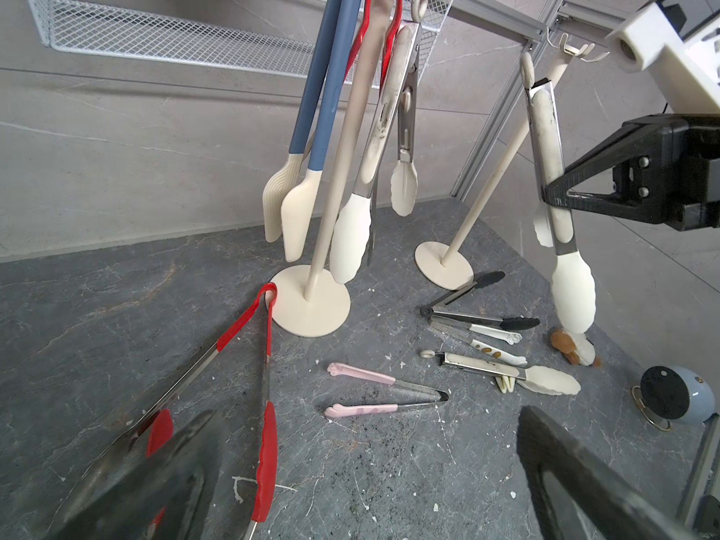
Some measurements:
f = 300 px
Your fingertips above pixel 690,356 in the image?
No.
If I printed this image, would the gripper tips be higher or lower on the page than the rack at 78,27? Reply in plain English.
In the image, the gripper tips appear lower than the rack at 78,27.
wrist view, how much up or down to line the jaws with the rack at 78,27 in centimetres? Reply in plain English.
In the gripper's frame, the rack at 78,27 sits relative to its pointing line, up or down, at 14.1 cm up.
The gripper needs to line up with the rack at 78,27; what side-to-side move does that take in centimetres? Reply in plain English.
Lining my fingers up with the rack at 78,27 takes a sideways move of 27.1 cm left.
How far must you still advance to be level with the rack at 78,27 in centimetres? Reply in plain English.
The approach depth from the fingertips to the rack at 78,27 is about 27.9 cm.
